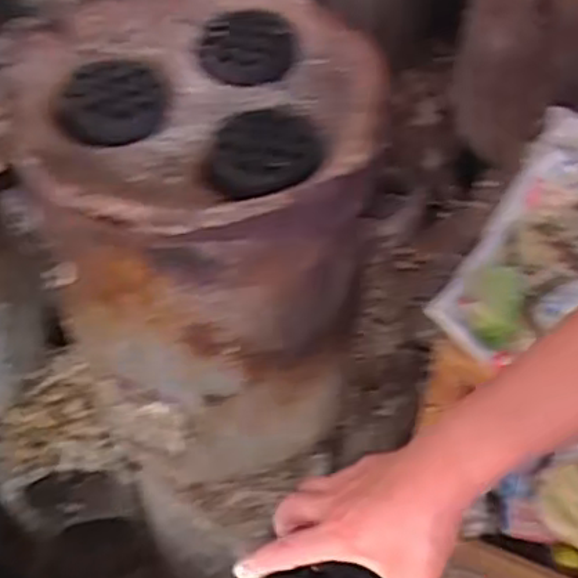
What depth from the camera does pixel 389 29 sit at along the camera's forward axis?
1.484 meters

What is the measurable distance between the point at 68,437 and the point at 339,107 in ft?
1.922

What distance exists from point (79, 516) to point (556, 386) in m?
0.931

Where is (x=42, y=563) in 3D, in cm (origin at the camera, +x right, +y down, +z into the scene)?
(-39.9, 44.4, 130.7)

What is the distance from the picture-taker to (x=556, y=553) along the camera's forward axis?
3.652 ft

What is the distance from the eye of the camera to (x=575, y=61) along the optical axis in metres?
1.210

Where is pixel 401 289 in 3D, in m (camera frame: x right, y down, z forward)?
(0.218, 0.002, 1.581)

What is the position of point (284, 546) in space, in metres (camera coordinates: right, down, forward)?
(-0.003, 0.159, 0.498)

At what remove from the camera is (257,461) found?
1.022 m

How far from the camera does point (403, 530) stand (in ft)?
1.537

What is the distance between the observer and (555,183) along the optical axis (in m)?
0.953

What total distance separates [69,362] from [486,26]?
78.8cm

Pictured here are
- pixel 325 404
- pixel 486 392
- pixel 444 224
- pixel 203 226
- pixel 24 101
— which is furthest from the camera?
pixel 444 224

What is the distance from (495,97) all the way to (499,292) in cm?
56.9

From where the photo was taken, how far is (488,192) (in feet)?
4.744

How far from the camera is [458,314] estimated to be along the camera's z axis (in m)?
0.824

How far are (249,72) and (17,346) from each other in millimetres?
510

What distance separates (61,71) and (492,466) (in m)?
0.595

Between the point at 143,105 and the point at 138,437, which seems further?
the point at 138,437

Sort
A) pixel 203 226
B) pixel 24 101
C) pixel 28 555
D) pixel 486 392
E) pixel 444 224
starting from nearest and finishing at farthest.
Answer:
1. pixel 486 392
2. pixel 203 226
3. pixel 24 101
4. pixel 28 555
5. pixel 444 224

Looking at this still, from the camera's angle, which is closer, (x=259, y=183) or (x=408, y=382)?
(x=259, y=183)

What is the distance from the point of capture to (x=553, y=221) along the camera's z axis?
3.029 ft

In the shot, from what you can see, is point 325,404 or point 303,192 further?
point 325,404
